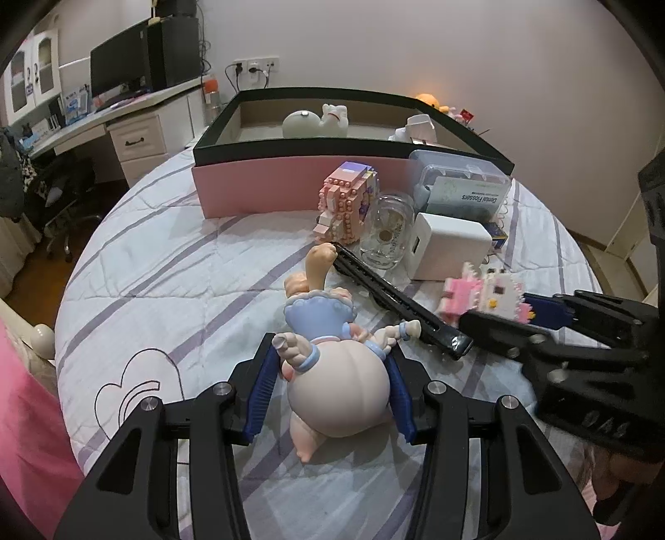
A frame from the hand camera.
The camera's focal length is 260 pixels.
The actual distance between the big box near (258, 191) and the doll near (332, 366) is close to 5 inches.
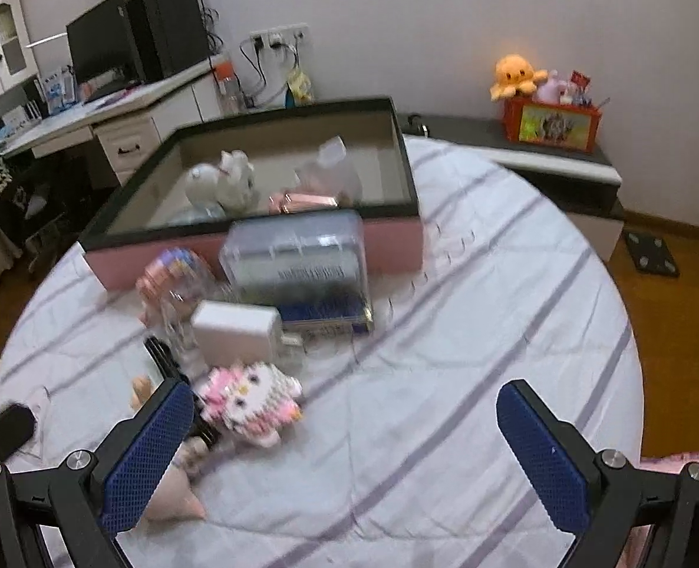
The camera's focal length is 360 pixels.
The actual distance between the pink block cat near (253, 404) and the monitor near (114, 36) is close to 68 inches.
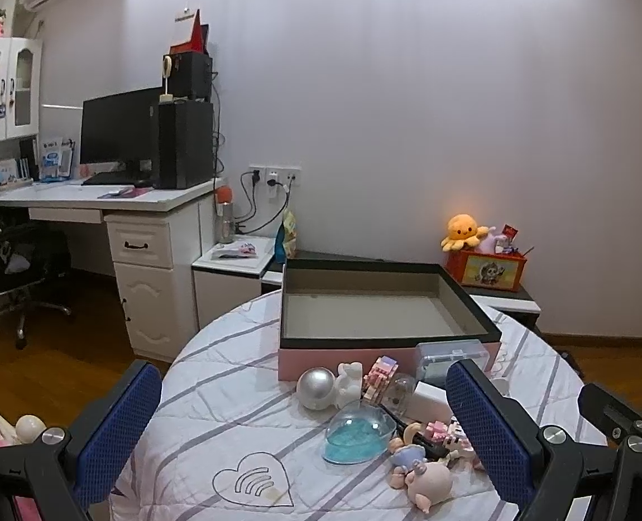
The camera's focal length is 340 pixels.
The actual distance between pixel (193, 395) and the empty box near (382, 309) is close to 13 inches.
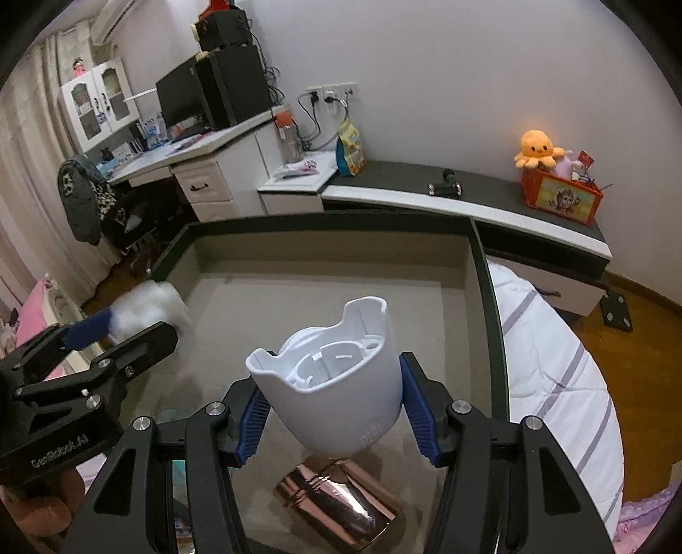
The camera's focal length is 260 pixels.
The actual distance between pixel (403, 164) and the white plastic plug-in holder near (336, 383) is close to 47 inches.
